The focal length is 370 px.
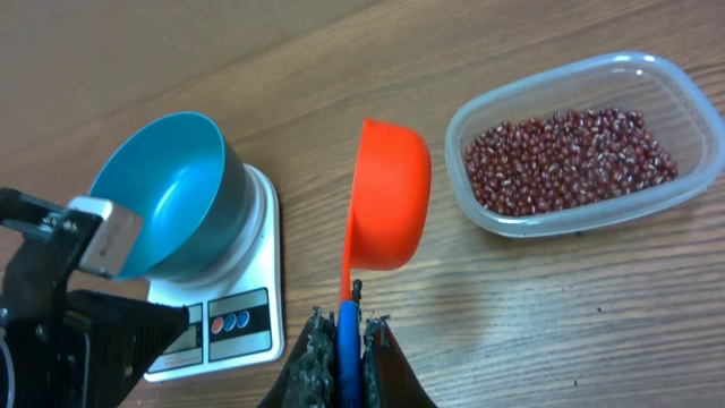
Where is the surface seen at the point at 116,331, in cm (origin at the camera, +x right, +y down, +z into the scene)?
(-13.3, 7.0, 19.9)

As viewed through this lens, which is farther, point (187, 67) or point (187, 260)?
point (187, 67)

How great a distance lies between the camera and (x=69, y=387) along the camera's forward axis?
0.626ft

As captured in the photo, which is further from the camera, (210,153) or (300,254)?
(210,153)

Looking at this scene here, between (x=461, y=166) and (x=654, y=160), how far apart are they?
13.3 centimetres

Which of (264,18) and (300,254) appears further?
(264,18)

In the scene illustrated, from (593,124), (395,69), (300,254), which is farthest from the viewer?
(395,69)

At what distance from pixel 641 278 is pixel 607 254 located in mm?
25

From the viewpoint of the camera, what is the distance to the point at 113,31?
0.505 metres

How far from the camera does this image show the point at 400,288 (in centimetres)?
31.6

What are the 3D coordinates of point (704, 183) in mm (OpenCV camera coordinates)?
(197, -11, 209)

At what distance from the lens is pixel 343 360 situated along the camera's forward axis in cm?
6.9

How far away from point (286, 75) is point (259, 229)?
0.241m

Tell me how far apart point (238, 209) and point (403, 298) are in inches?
6.58

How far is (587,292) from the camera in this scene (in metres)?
0.266

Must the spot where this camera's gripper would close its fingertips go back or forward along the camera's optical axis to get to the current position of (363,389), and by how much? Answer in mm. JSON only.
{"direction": "back", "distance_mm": 22}

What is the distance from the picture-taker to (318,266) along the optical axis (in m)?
0.353

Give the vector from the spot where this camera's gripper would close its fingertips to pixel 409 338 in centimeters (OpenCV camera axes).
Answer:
(4.0, 7.5, 20.1)

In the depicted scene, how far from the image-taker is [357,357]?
7.6 cm

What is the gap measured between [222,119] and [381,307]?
34.9 centimetres

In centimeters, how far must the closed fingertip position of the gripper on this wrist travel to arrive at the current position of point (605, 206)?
19.7

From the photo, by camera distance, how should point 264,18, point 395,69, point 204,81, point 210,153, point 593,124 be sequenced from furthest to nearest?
1. point 204,81
2. point 264,18
3. point 395,69
4. point 210,153
5. point 593,124

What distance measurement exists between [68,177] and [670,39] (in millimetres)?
795

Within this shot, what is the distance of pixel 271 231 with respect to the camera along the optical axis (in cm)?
36.2

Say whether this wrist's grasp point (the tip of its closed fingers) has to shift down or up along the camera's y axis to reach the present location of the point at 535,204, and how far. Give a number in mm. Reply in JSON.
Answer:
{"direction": "up", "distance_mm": 33}

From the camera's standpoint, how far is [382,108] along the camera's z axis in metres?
0.412

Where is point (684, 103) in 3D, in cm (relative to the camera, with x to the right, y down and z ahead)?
(20.9, -6.3, 23.4)
